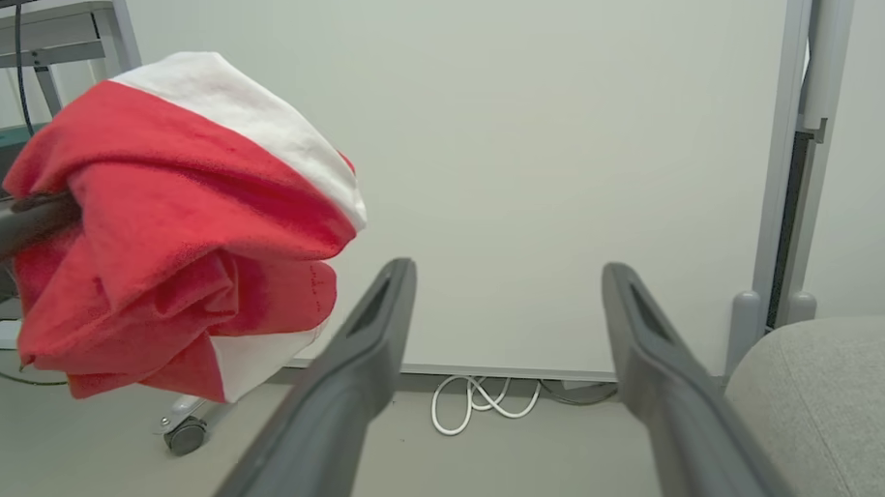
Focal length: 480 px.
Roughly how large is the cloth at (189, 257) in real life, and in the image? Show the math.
Real size ≈ 13.0 cm
Opposite edges: (172, 56), (202, 397)
Size in pixels = √((202 − 172)² + (397 − 56)²) = 342 px
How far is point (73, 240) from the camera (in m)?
0.159
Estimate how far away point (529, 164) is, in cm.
71.3
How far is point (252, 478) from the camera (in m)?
0.061
